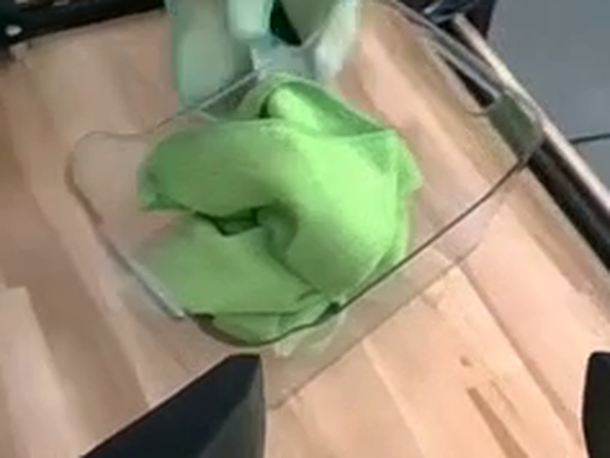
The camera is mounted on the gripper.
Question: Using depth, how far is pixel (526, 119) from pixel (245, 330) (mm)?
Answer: 295 mm

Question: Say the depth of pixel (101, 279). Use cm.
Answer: 54.9 cm

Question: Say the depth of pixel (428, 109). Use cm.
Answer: 66.0 cm

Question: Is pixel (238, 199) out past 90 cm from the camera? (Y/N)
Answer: N

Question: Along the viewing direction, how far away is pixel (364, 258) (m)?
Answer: 0.442 m

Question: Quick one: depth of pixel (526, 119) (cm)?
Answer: 64.9 cm

